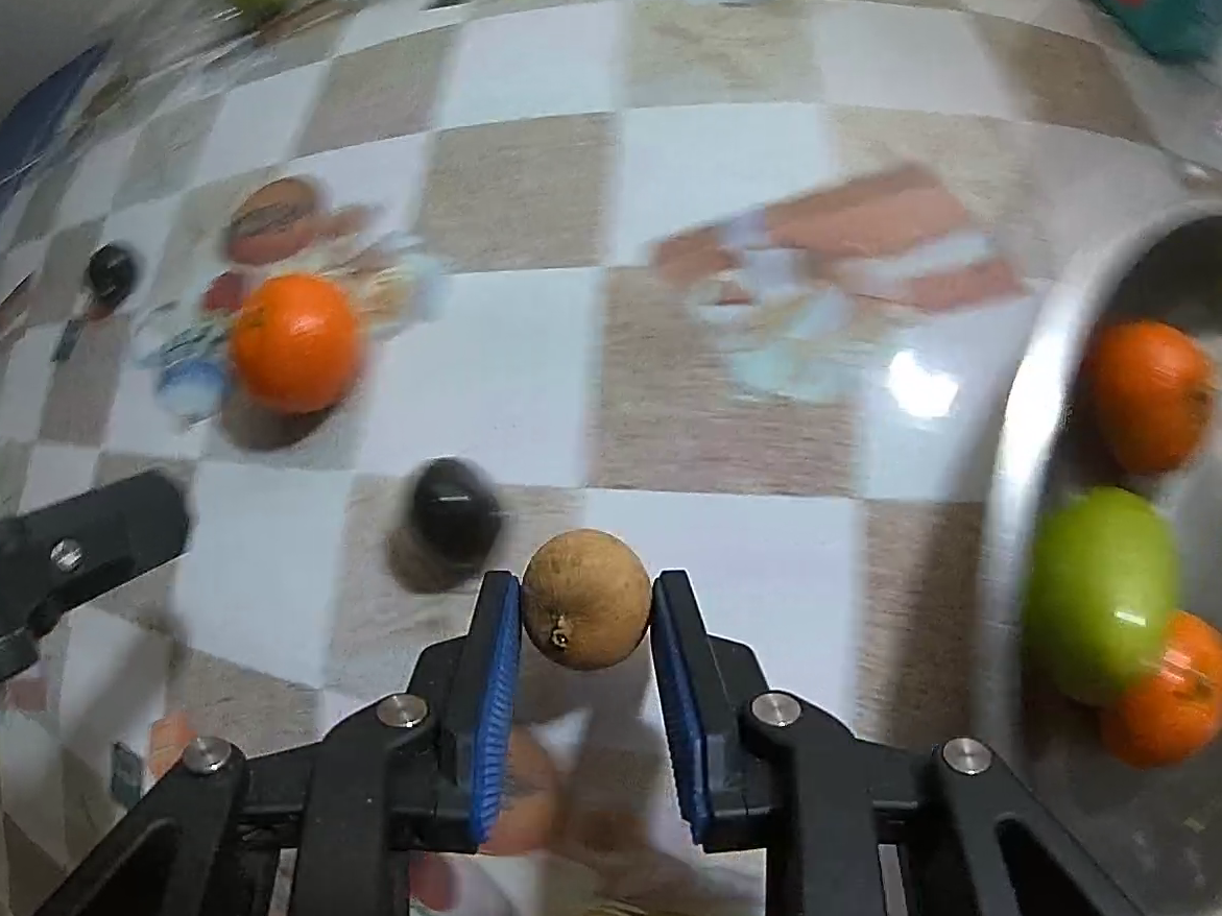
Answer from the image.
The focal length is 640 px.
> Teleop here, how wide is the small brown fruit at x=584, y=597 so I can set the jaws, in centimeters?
~2.4 centimeters
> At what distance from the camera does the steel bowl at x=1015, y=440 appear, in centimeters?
~10.4 centimeters
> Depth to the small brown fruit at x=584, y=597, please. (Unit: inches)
~4.4 inches
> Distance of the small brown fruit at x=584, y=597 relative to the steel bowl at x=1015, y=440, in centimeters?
~8.9 centimeters
